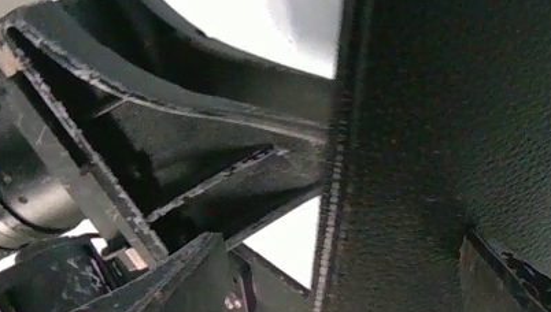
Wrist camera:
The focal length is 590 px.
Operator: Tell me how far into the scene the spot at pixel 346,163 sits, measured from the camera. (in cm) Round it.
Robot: 11cm or so.
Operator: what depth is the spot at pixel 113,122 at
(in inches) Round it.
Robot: 8in or so.
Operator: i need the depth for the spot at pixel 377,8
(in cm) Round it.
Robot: Somewhere near 9cm.
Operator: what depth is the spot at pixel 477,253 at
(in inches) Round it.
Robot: Estimated at 5in.
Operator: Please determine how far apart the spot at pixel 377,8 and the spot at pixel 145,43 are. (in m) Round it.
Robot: It's about 0.18m.
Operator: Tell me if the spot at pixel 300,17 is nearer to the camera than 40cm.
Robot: yep
